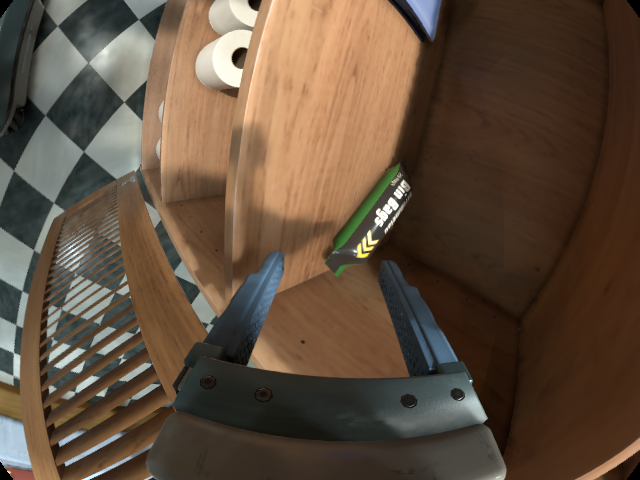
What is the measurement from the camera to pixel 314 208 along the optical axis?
0.253 meters

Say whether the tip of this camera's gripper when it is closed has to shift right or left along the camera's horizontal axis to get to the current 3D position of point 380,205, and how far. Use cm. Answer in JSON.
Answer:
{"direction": "right", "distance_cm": 6.8}

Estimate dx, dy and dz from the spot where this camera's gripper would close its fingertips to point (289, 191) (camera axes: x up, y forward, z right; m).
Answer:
(0.064, 0.047, -0.037)

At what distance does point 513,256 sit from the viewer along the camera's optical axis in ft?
1.006

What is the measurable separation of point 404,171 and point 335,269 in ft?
0.582

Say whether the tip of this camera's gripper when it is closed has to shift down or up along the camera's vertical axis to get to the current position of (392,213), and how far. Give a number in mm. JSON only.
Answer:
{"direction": "up", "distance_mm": 53}

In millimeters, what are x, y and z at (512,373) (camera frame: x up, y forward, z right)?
(-180, 204, 260)

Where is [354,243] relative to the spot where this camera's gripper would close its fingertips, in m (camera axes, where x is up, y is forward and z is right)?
(0.015, 0.111, 0.032)

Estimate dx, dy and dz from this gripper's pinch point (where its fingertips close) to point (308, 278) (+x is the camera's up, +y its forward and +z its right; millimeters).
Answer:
(-33, 146, -24)

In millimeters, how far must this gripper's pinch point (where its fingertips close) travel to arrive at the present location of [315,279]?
157

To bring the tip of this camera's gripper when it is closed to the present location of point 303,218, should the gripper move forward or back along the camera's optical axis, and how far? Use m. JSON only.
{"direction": "forward", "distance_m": 0.080}

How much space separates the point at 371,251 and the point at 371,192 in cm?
7.9

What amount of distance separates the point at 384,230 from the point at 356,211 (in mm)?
44

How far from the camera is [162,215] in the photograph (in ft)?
1.236

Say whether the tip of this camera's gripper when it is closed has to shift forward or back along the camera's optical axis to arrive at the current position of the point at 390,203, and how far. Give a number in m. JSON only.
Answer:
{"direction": "forward", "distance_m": 0.121}

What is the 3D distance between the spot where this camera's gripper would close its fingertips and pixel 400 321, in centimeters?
7.0

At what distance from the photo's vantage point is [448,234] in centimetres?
38.7

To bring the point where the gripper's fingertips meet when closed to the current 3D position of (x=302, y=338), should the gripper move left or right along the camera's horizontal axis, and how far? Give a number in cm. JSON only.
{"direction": "left", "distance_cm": 2.7}

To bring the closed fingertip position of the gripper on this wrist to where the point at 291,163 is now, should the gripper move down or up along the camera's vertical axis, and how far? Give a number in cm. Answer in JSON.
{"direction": "up", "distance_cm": 8.7}

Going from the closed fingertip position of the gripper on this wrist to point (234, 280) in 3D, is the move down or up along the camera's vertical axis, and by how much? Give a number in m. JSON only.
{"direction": "down", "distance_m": 0.020}
